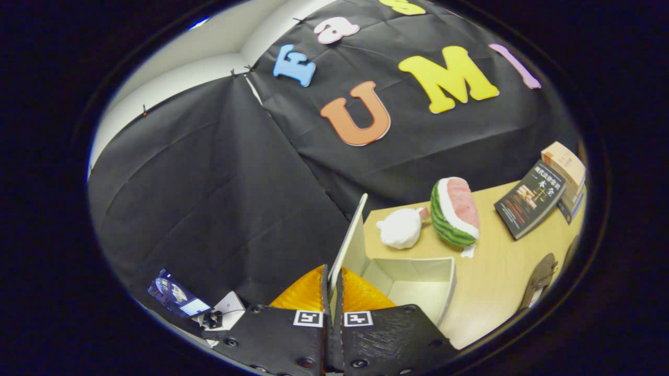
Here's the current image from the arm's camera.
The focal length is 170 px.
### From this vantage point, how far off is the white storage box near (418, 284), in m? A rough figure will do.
0.36 m

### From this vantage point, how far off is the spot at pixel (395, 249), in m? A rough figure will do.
0.56 m

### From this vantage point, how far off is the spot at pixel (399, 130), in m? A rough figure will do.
0.66 m

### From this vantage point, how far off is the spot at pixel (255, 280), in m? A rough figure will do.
0.71 m

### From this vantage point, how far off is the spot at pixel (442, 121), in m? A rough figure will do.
0.54 m

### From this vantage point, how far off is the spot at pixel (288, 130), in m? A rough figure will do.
0.93 m

